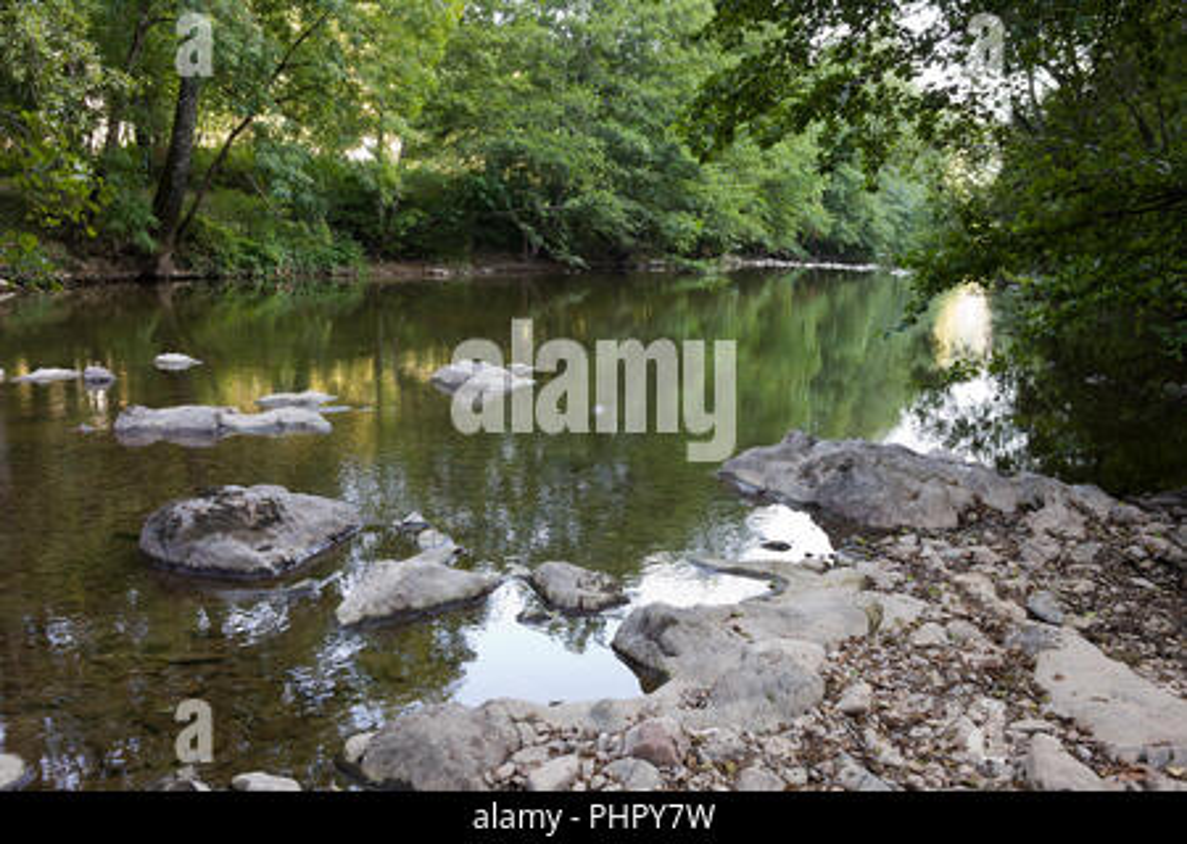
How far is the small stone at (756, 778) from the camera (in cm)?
332.0
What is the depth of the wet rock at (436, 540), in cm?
622.7
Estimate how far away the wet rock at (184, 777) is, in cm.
335.7
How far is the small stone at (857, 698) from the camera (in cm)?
386.9
